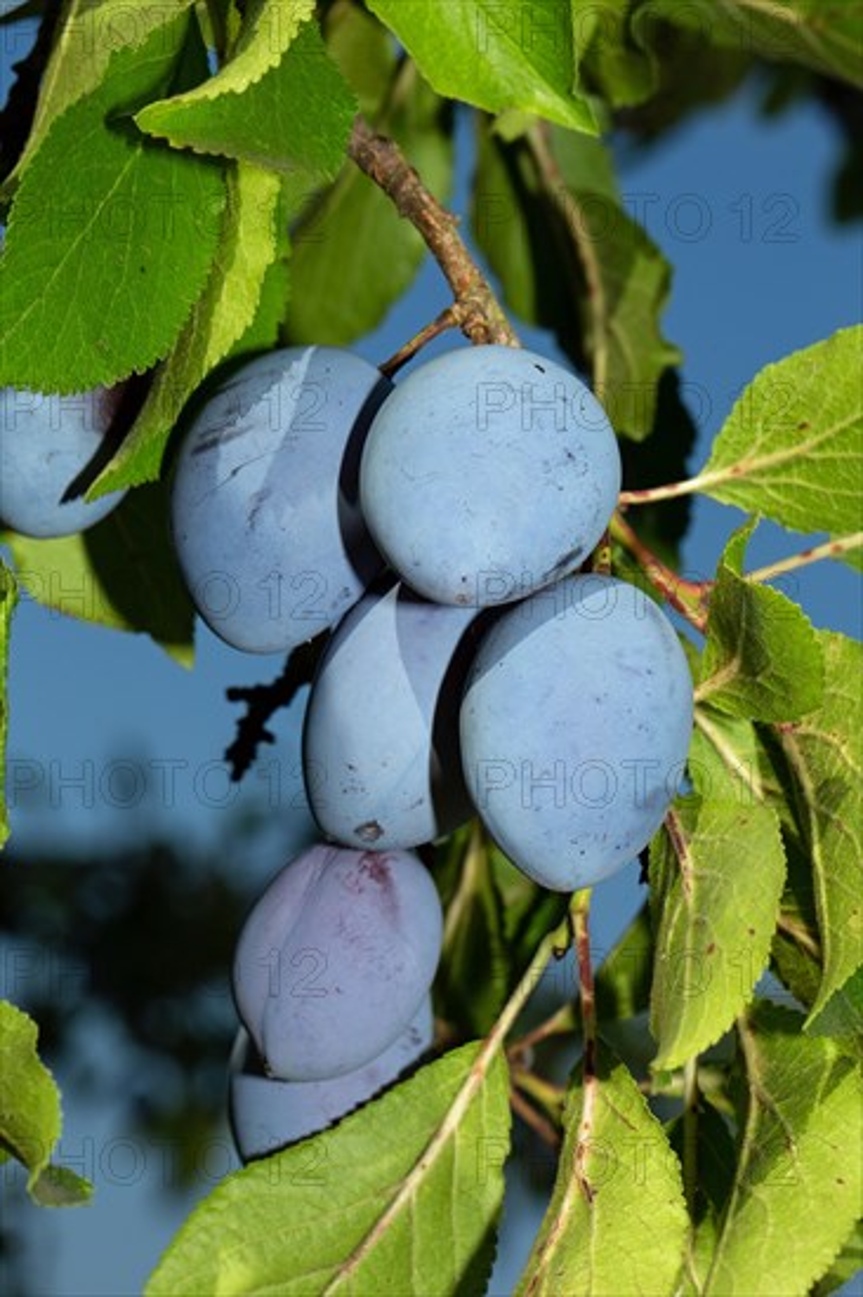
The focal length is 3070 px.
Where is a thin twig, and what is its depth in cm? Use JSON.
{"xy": [588, 1036], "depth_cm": 47.1}
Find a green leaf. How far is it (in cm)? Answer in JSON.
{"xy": [206, 324], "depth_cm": 42.2}
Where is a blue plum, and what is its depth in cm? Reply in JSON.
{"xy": [576, 729], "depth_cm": 41.7}
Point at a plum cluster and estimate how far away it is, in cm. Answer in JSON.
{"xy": [442, 597], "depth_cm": 41.9}
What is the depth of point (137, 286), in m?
0.421
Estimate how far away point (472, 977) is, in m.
0.557
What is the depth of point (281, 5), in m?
0.398
